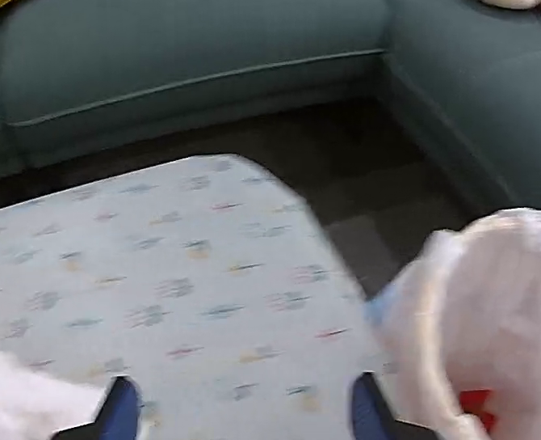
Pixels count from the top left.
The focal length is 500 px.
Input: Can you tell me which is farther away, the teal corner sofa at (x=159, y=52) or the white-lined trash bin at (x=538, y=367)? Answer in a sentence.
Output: My answer is the teal corner sofa.
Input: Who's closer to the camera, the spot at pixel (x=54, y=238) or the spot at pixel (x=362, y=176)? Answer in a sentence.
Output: The spot at pixel (x=54, y=238) is the nearer one.
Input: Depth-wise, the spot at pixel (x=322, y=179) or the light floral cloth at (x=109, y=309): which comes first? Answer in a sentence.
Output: The nearer one is the light floral cloth at (x=109, y=309).
